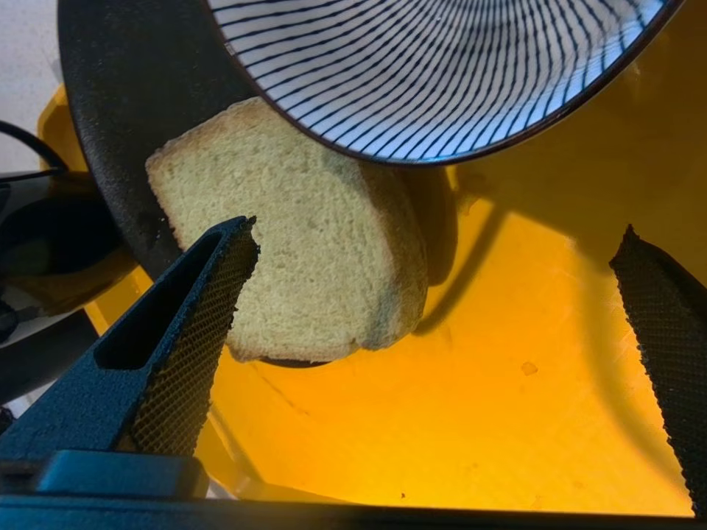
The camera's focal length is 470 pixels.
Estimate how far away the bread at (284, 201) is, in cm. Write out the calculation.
Actual span ≈ 9.8 cm
Edges: (237, 103), (357, 349)
Span in the image = √((357 - 237)² + (349 - 103)²) = 274 px
Distance = focal length · actual span / span in the image = 470 · 9.8 / 274 = 16.8 cm
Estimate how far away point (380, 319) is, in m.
0.15
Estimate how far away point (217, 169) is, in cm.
18.6
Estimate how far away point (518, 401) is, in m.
0.18
